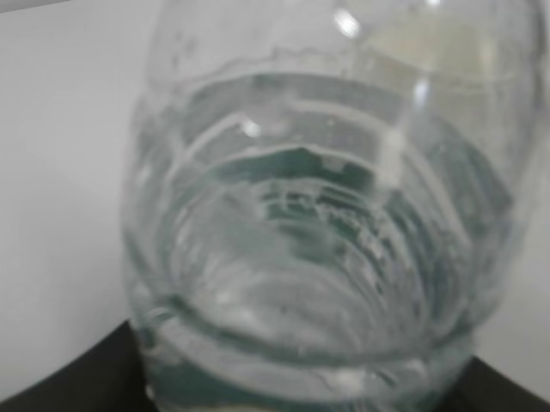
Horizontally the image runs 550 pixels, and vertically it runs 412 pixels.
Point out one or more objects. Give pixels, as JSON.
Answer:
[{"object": "bottle", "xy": [318, 223]}]

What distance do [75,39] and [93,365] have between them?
0.329 meters

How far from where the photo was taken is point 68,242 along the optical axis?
0.187 meters

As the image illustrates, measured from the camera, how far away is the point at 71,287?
0.169 metres

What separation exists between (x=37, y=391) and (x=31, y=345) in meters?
0.097

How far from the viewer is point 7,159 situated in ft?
0.743

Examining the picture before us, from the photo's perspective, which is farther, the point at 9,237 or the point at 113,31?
the point at 113,31

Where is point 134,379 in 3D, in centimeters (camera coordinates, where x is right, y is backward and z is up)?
(-2.6, -7.8, -3.5)

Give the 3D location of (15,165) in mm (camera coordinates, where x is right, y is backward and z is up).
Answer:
(-136, -223, 14)

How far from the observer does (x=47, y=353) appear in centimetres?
14.9

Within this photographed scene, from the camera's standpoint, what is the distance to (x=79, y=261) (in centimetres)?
18.0

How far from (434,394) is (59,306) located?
14.0 cm

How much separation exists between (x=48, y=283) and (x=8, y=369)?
0.115 ft

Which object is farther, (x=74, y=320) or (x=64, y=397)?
(x=74, y=320)

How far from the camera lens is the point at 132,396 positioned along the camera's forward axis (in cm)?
7.7

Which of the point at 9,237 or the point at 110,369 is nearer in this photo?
the point at 110,369

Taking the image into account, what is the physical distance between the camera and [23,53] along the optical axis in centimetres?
31.7

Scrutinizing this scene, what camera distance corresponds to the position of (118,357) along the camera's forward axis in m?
0.080
